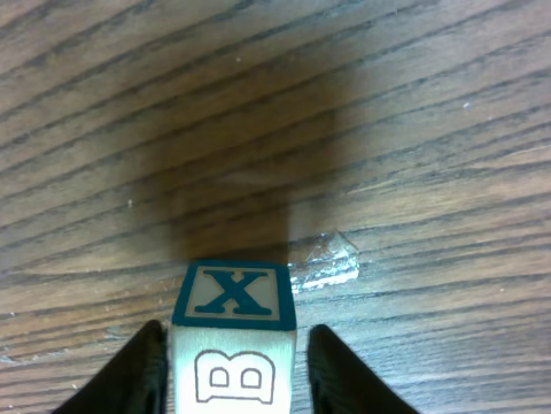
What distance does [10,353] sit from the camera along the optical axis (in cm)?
12.7

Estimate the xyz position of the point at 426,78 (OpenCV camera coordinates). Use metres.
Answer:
(0.037, -0.032, 0.095)

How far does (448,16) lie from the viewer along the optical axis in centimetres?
9.0

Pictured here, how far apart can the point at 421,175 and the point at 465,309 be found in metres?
0.048

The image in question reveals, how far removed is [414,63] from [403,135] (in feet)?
0.057

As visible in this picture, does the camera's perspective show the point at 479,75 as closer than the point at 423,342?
Yes

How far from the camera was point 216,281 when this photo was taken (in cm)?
9.7

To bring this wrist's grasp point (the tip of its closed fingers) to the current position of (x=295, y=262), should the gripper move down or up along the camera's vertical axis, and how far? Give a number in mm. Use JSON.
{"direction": "up", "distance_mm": 18}

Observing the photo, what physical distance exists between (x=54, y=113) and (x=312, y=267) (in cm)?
8.5

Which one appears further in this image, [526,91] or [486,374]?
[486,374]

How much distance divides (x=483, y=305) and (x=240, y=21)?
0.109 m

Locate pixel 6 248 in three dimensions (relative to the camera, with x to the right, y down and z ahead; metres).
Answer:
(-0.085, 0.013, 0.111)

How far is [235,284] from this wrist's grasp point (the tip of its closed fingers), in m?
0.015

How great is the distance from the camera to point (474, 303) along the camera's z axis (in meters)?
0.119

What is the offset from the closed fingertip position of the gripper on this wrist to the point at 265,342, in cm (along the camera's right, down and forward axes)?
(0.5, -0.5, -1.3)

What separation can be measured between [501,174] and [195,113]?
8.3 cm

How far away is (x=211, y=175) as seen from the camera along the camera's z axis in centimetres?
10.3

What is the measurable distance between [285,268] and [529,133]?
0.072 meters

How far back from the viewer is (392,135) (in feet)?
0.328

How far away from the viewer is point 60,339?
0.124 meters

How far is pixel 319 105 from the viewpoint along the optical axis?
0.317ft

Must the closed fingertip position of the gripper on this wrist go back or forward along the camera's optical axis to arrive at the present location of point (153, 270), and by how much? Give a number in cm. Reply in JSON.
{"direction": "forward", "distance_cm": 2.0}

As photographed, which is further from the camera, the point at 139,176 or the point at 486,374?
the point at 486,374

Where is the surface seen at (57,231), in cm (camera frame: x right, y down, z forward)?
(-6.7, 0.8, 10.9)

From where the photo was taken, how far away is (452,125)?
99 millimetres
